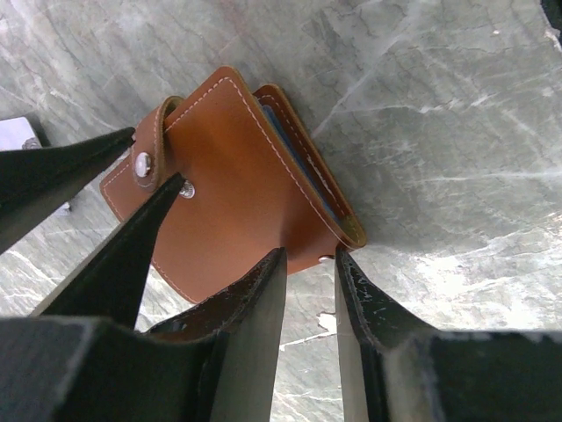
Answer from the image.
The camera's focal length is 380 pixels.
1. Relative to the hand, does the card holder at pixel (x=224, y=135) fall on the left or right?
left
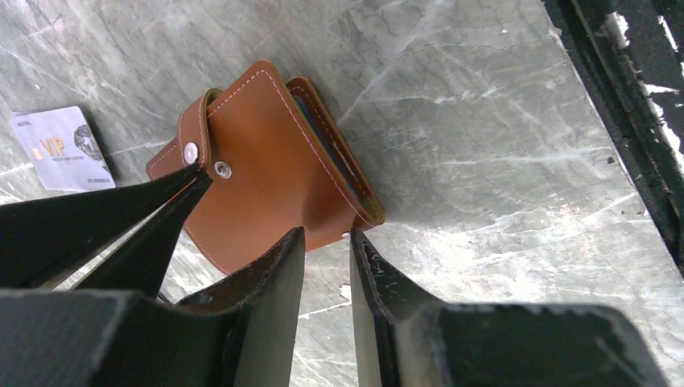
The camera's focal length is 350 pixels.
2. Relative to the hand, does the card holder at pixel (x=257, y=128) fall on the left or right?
left
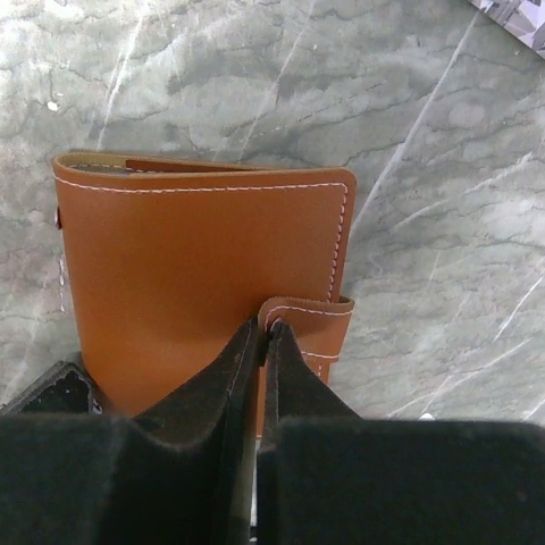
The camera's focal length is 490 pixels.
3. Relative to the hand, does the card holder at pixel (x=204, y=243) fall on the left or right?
left
